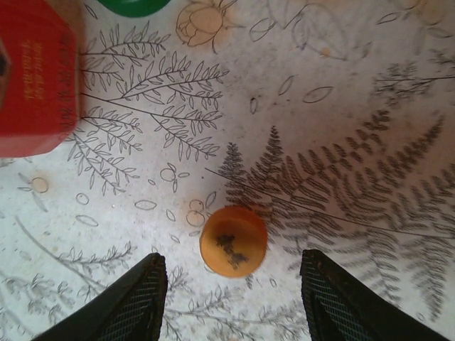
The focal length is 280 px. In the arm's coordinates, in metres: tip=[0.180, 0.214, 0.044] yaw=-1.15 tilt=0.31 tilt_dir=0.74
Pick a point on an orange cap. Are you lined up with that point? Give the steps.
Orange cap: at (234, 239)
Spot straight below the gripper: (238, 242)
Gap right in the image ≈ -0.002 m
Gap up in the image ≈ 0.001 m
Image right, in the arm's axes = (cos(yaw), sin(yaw)) = (cos(-1.15), sin(-1.15)) = (0.408, -0.913)
Image up, in the arm's axes = (-sin(yaw), cos(yaw)) = (0.913, 0.408)
Move = gap right · image right + gap up · image up = -0.002 · (0.408, -0.913) + 0.001 · (0.913, 0.408) = (0.000, 0.002) m
Goal = tip + move = (0.180, 0.214) + (0.000, 0.002) = (0.180, 0.216) m
Distance to move = √(0.000² + 0.002²) = 0.002 m
Lined up (within 0.02 m)? 0.002 < 0.02, so yes
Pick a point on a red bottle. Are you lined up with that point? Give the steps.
Red bottle: at (35, 79)
Spot straight below the gripper: (238, 242)
Gap right in the image ≈ -0.068 m
Gap up in the image ≈ 0.064 m
Image right, in the arm's axes = (cos(yaw), sin(yaw)) = (cos(-1.15), sin(-1.15)) = (0.408, -0.913)
Image up, in the arm's axes = (-sin(yaw), cos(yaw)) = (0.913, 0.408)
Move = gap right · image right + gap up · image up = -0.068 · (0.408, -0.913) + 0.064 · (0.913, 0.408) = (0.031, 0.088) m
Goal = tip + move = (0.180, 0.214) + (0.031, 0.088) = (0.211, 0.302) m
Distance to move = √(0.031² + 0.088²) = 0.093 m
Lined up (within 0.02 m)? 0.093 ≥ 0.02, so no
